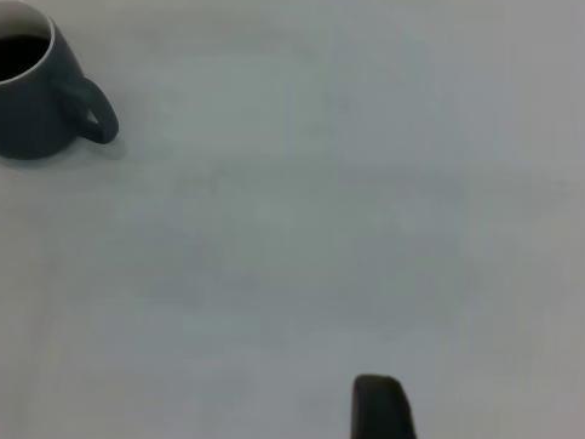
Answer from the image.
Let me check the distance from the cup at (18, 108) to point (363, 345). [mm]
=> 286 millimetres
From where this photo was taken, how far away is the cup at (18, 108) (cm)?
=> 50.3 centimetres
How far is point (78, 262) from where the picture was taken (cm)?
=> 51.3 centimetres
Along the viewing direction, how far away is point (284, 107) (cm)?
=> 58.7 centimetres
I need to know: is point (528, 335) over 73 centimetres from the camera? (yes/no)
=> No
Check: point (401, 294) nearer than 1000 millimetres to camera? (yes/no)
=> Yes
